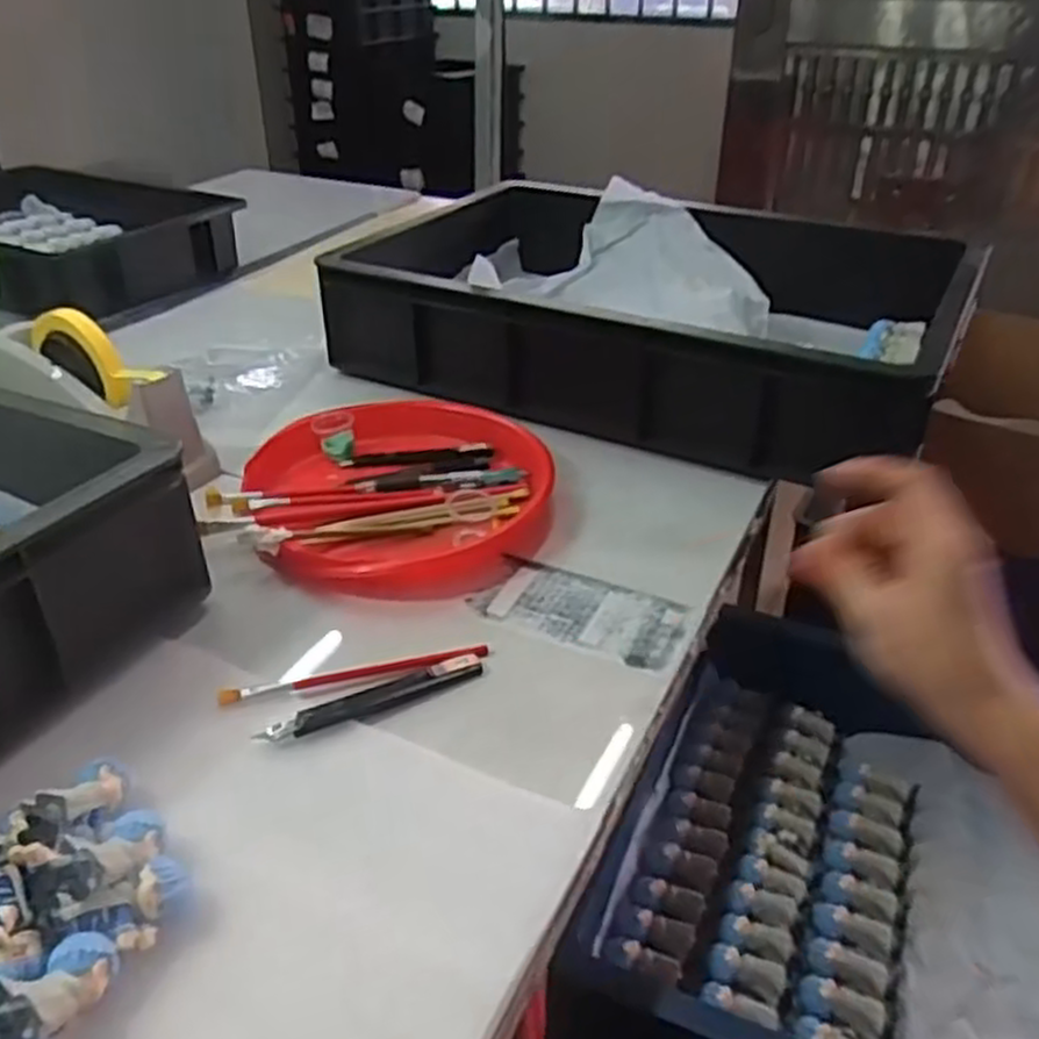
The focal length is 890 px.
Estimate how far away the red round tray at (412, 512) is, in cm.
73.2
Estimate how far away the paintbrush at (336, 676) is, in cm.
56.2
